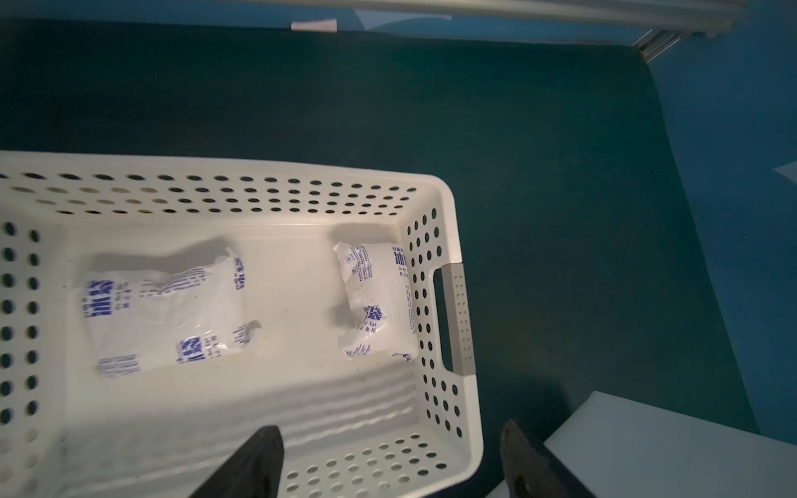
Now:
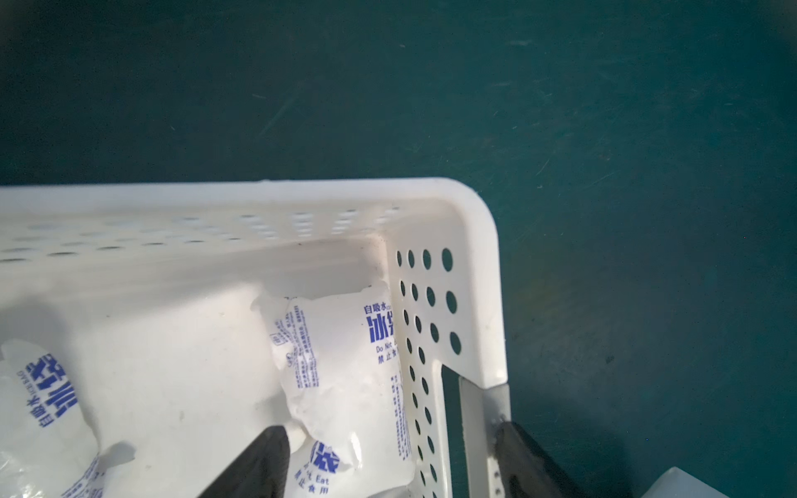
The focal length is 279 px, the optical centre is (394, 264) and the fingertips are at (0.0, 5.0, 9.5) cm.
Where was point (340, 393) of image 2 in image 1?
[382, 281]
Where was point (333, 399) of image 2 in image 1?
[379, 283]
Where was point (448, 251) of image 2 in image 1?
[434, 209]
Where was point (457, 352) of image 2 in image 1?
[439, 255]
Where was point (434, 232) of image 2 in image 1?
[427, 204]
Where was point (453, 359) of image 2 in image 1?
[438, 261]
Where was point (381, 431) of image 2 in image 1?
[401, 307]
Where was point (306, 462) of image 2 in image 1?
[364, 318]
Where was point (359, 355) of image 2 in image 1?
[391, 267]
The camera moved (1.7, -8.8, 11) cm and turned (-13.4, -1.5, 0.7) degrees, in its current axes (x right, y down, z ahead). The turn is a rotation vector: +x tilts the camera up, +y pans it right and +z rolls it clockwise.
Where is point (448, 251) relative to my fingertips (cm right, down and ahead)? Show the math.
Same point in image 1: (434, 209)
Lens distortion: small
Without the rotation = (434, 209) rotated by (13.4, 1.5, -0.7) degrees = (444, 136)
Disparity in y = 136 - 251 = -115 px
Pixels from centre = 136 - 264 = -128 px
Depth = (focal length * move down - pixels from centre * move ahead) / disparity = (279 * (-8.8) - (-128) * 11) / (-115) = (-2455.2 - (-1408)) / (-115) = -1047.2 / (-115) = 9.1 cm
Right of the camera = (x - centre x) * depth / focal length = (448 - 394) * 9.1 / 279 = 1.8 cm
Down from the camera = (y - centre y) * depth / focal length = (251 - 264) * 9.1 / 279 = -0.4 cm
Offset = (right, down, depth) - fingertips = (1.8, -0.4, 9.1) - (0.0, 5.0, 9.5) = (1.8, -5.4, -0.4) cm
Would closing now pinch that exact spot? no
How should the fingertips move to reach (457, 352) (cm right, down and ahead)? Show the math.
Same point in image 1: (439, 255)
Lens distortion: small
Without the rotation = (439, 255) rotated by (13.4, 1.5, -0.7) degrees = (448, 187)
Disparity in y = 187 - 352 = -165 px
Pixels from centre = 187 - 264 = -77 px
Depth = (focal length * move down - pixels from centre * move ahead) / disparity = (279 * (-8.8) - (-77) * 11) / (-165) = (-2455.2 - (-847)) / (-165) = -1608.2 / (-165) = 9.7 cm
Right of the camera ~ 2.2 cm
Down from the camera ~ 2.9 cm
Offset = (right, down, depth) - fingertips = (2.2, 2.9, 9.7) - (0.0, 5.0, 9.5) = (2.2, -2.1, 0.2) cm
Would closing now pinch that exact spot? no
